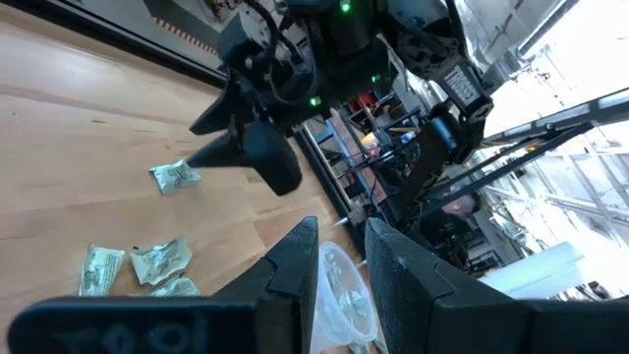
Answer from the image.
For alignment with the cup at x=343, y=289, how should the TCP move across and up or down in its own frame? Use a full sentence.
Aligning the claw with the cup at x=343, y=289 in the gripper frame takes 2.0 centimetres to the right and 18.8 centimetres down.
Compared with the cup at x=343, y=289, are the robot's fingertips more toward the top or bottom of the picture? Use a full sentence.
The robot's fingertips are closer to the top edge than the cup at x=343, y=289.
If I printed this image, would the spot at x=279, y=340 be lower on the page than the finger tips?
Yes.
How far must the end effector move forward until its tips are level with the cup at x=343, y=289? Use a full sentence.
The axial distance from the jaws to the cup at x=343, y=289 is 20.6 centimetres.
